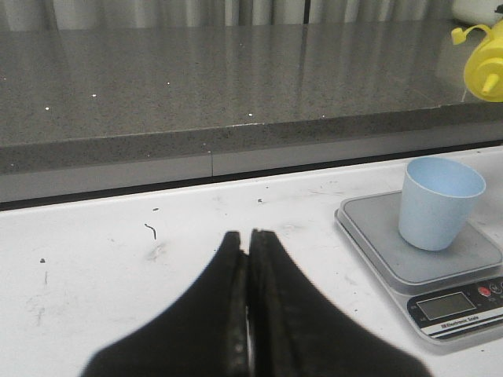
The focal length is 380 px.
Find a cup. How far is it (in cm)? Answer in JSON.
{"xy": [439, 201], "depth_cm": 37.3}
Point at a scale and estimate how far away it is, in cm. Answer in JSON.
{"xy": [424, 254], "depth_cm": 41.7}
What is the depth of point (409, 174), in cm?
41.2
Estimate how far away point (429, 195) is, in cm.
37.5
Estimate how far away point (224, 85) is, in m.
0.68
